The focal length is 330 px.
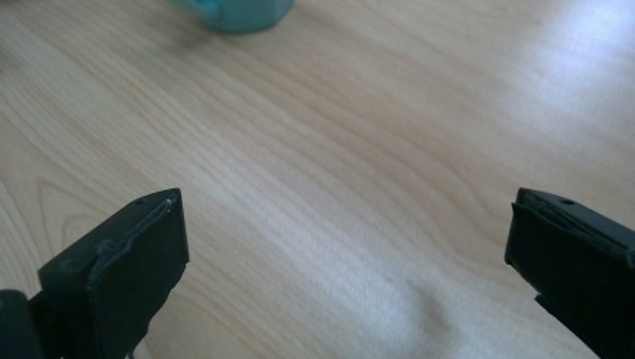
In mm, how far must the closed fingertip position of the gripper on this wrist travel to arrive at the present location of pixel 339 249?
35

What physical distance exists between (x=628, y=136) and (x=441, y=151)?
3.94 inches

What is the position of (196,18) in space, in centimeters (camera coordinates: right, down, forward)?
(-8.5, -11.4, 22.9)

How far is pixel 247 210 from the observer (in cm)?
14.9

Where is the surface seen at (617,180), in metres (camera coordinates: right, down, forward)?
(0.144, 0.001, 0.155)

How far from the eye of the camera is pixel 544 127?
0.567ft

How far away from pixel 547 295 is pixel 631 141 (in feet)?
0.485

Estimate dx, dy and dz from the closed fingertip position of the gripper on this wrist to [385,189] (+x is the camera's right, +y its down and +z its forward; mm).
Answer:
(24, -2, 42)

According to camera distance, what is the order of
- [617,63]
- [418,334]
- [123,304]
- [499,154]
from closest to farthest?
[123,304] < [418,334] < [499,154] < [617,63]

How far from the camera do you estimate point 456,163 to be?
161mm

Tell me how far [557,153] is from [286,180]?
137 millimetres

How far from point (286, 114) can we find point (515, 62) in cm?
14.7

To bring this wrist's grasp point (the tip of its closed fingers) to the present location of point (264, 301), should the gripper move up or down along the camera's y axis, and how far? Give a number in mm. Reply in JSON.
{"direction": "down", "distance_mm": 42}

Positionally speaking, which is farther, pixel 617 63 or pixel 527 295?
pixel 617 63

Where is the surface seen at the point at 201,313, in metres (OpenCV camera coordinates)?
(-0.045, 0.052, 0.126)

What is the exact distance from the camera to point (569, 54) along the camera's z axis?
204 millimetres

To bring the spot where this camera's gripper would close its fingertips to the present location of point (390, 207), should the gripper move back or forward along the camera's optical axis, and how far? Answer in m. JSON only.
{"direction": "forward", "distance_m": 0.037}

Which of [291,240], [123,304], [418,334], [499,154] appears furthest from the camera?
[499,154]

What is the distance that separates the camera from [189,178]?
0.158 meters

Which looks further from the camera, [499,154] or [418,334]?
[499,154]

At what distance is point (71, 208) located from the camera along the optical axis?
0.150m

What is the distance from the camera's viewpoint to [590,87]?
18.9 cm

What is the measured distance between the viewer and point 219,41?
215mm

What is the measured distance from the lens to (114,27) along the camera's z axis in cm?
22.5

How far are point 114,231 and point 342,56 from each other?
17.6 centimetres

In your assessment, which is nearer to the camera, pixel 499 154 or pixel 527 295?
pixel 527 295

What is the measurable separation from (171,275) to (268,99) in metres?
0.128
